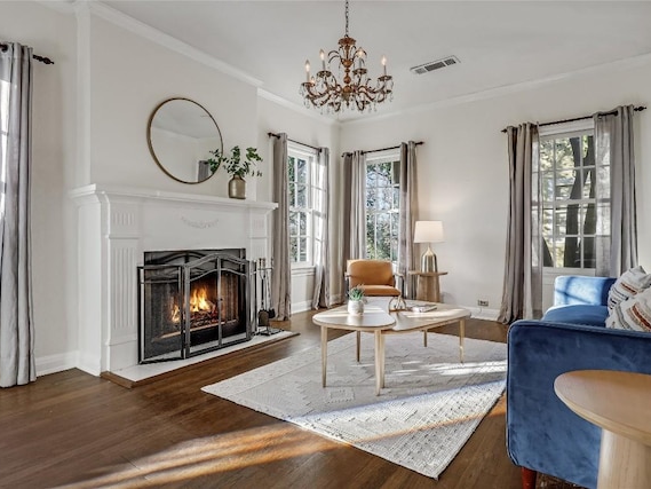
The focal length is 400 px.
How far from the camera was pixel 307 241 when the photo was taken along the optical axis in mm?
5956

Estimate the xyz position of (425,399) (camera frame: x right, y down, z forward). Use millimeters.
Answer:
(651, 1010, 2589)

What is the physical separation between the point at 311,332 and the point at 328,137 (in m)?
3.22

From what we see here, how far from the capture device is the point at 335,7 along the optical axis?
127 inches

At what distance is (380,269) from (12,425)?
13.1ft

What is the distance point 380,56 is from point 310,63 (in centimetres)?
75

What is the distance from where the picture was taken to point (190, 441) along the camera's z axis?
6.96ft

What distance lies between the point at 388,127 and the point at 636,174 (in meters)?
3.14

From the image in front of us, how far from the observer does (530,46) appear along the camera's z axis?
388 centimetres

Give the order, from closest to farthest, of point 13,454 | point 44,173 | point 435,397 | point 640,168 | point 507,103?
point 13,454 → point 435,397 → point 44,173 → point 640,168 → point 507,103

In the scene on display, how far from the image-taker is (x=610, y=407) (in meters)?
1.08

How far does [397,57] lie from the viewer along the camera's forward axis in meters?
4.12

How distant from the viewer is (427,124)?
558 centimetres

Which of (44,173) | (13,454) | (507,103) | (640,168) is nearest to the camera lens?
(13,454)

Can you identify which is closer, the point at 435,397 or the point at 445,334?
the point at 435,397

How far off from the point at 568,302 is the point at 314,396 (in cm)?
251

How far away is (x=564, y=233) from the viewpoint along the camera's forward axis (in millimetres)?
4631

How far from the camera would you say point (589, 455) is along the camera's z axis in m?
1.48

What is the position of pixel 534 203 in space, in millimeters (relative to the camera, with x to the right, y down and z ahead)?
(2481, -487, 4653)

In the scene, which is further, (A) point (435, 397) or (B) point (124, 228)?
(B) point (124, 228)

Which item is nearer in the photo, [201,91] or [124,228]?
[124,228]

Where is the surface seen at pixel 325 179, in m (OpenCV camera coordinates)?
(0.00, -0.98, 5.99)

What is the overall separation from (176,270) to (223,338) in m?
0.89
